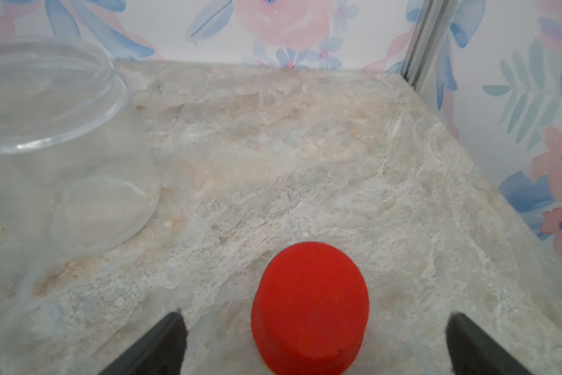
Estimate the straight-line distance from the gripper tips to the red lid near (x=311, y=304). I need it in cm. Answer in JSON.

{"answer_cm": 6.1}

